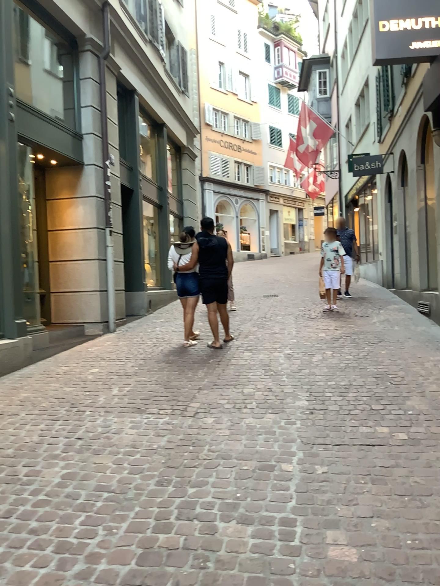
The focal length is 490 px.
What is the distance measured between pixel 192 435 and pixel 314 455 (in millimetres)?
858

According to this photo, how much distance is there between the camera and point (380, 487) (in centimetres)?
249

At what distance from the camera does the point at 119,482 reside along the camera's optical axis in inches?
106

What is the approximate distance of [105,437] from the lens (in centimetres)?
336

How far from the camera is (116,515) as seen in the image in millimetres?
2377

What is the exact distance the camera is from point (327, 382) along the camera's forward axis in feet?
14.4

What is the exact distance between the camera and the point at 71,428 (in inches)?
140

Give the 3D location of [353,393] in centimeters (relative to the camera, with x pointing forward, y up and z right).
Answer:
(402, -88, 110)

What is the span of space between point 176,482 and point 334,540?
93 centimetres

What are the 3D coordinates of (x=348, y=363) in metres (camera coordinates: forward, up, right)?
(4.92, -0.78, 1.30)

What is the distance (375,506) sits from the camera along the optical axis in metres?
2.32

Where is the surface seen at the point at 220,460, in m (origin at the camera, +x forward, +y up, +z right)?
(2.92, -1.04, 0.01)

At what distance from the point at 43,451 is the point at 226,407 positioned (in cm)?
140

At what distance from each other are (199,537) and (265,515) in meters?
0.34

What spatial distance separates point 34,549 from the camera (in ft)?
7.03

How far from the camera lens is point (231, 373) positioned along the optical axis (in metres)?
4.87
